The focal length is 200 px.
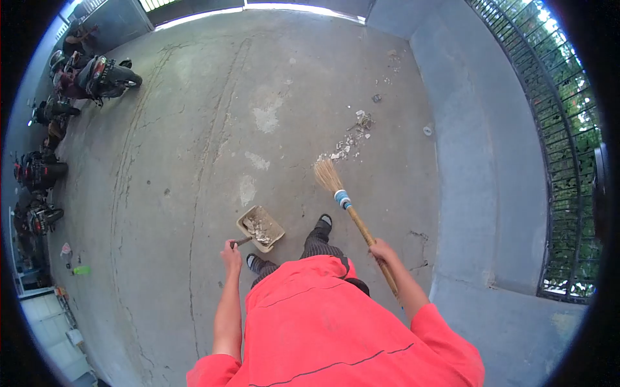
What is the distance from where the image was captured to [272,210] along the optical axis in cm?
134.6

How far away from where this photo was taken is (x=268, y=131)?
4.606 ft

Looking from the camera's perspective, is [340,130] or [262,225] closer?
[262,225]

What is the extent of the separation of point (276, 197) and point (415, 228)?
1140 millimetres

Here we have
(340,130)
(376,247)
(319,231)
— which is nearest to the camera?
(376,247)

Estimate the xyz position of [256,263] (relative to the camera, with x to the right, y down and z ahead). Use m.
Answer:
(-0.327, 0.462, 1.246)

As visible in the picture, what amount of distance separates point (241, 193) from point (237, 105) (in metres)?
0.718

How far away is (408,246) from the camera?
144.3 centimetres

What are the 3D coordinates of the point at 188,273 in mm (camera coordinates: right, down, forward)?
(-893, 605, 1254)

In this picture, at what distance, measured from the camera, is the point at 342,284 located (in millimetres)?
395

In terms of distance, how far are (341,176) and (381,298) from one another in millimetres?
992

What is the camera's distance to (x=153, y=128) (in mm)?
1319

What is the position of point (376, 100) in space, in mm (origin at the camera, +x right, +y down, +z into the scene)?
(617, -817, 1509)

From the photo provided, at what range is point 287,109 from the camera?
4.717ft

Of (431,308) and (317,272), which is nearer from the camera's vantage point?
(431,308)

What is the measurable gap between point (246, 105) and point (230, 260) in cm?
124.3

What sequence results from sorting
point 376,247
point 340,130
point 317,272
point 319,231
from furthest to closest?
point 340,130 > point 319,231 > point 376,247 > point 317,272

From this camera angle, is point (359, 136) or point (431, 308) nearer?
point (431, 308)

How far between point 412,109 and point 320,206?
127.7 centimetres

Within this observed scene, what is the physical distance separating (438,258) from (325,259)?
54.89 inches

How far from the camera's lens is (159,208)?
4.120 feet

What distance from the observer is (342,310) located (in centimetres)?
29.0

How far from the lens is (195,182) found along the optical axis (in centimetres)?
131.1
